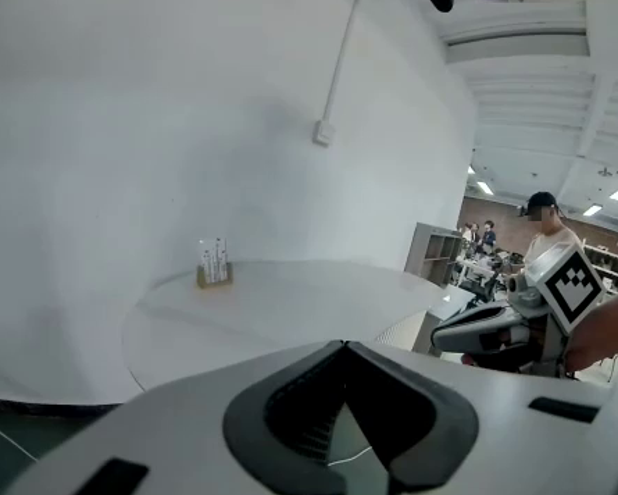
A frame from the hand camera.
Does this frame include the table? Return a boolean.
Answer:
True
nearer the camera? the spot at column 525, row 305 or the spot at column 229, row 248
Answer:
spot at column 525, row 305
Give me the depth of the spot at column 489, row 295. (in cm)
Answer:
255.0
